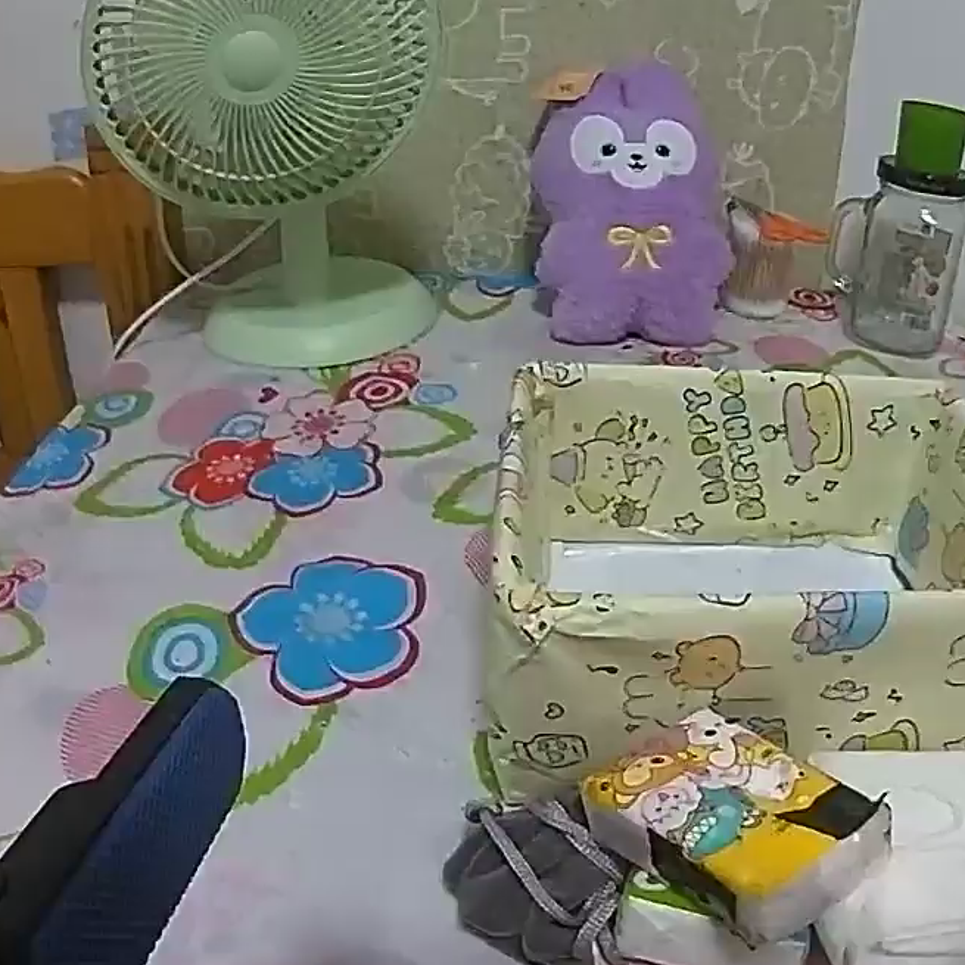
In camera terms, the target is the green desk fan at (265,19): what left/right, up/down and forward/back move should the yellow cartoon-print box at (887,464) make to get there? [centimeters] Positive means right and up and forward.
(-31.1, +23.6, +2.9)
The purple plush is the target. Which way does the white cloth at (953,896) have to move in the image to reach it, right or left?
left
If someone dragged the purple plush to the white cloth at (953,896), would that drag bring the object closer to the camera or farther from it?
closer
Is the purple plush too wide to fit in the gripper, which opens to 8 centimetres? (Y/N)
Y
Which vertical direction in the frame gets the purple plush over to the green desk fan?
up
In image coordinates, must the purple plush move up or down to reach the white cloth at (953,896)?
down
